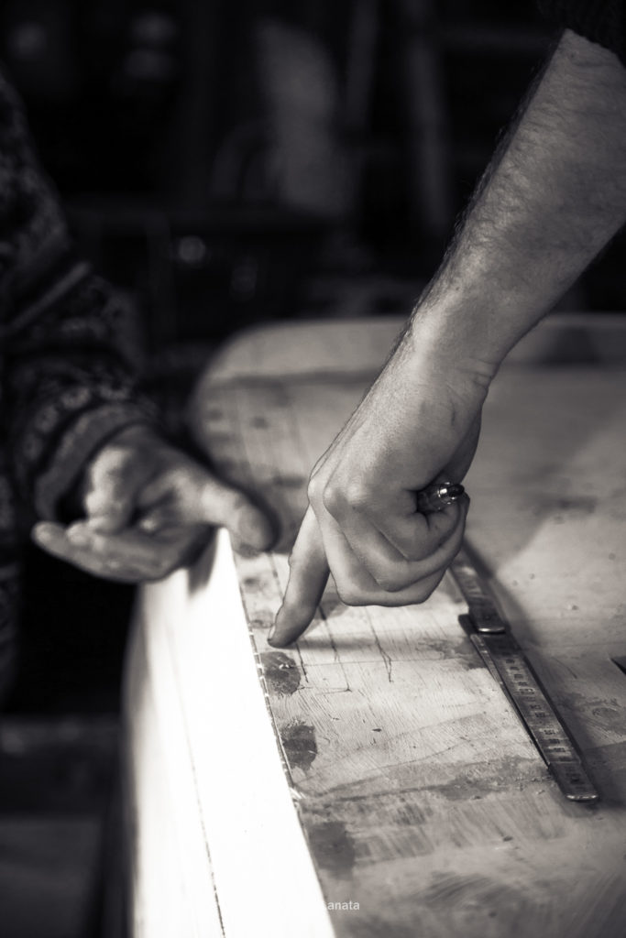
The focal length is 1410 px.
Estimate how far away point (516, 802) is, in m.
0.67
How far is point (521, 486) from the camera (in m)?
0.97
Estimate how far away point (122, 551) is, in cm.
97.0
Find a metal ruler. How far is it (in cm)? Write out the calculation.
Position in the image: (520, 682)
Edge pixels: (455, 559), (586, 801)
Apparent size = sqrt((586 - 455)^2 + (801 - 559)^2) = 275 px
Real size: about 14.5 cm
Distance from the camera = focal length * real size / apparent size = 1410 * 14.5 / 275 = 74.3 cm
